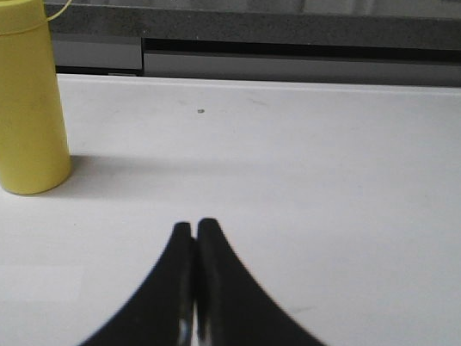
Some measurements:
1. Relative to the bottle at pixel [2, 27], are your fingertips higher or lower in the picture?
In the picture, the fingertips appear lower than the bottle at pixel [2, 27].
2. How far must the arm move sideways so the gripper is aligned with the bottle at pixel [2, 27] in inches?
Probably 5.3 inches to the left.
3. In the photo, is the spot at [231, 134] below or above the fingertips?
In the photo, the spot at [231, 134] is above the fingertips.
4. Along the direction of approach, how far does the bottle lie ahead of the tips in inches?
About 7.7 inches along the axis.
